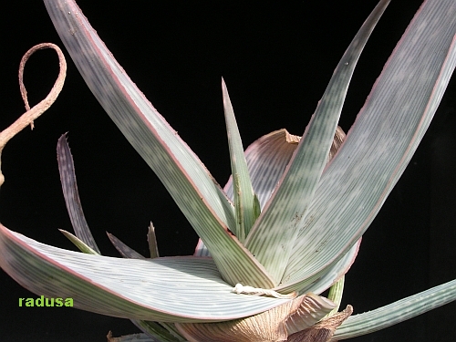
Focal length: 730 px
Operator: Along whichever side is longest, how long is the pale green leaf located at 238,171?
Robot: around 135 millimeters
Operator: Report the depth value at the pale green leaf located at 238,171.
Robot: It's roughly 607 millimeters from the lens.
